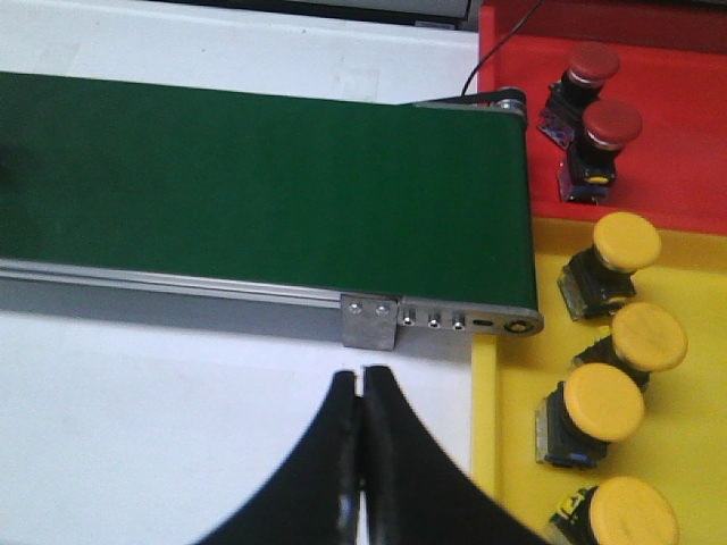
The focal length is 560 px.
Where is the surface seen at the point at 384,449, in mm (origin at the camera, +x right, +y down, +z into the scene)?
(4, 28, 82)

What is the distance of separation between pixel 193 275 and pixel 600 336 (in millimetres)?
264

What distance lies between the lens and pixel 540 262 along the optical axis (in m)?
0.407

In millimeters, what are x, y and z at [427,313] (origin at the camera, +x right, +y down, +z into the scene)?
(39, 31, 317)

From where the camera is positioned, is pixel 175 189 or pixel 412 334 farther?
pixel 412 334

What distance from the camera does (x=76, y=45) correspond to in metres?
0.530

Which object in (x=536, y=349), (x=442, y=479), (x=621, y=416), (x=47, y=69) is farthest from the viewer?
(x=47, y=69)

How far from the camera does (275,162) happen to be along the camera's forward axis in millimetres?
361

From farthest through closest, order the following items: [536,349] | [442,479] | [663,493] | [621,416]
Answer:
[536,349]
[663,493]
[621,416]
[442,479]

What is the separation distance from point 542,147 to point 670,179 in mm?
102

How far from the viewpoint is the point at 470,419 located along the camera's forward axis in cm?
32.0

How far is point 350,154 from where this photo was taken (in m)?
0.366

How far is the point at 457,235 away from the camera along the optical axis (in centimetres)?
33.5

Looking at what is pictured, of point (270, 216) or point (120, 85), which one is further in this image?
point (120, 85)

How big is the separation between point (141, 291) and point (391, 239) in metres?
0.152

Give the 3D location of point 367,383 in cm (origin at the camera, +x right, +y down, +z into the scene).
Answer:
(0.1, 2.3, 10.4)

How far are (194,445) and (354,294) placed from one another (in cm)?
13.5

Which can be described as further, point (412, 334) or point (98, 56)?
point (98, 56)

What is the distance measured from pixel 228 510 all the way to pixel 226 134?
23.2cm

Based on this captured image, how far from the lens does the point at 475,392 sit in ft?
1.069

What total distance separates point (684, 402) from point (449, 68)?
1.102 ft

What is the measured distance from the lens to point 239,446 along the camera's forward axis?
0.338 metres

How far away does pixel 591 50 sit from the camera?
1.353 ft
